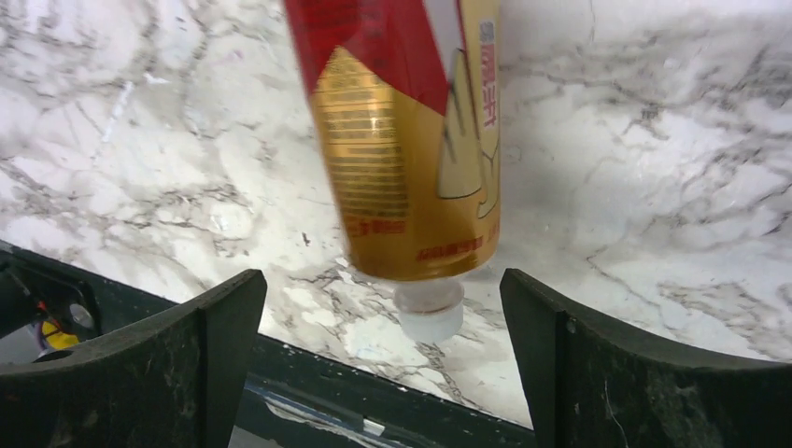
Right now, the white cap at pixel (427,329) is 4cm from the gripper tips.
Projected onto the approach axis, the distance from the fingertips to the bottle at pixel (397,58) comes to 3cm.
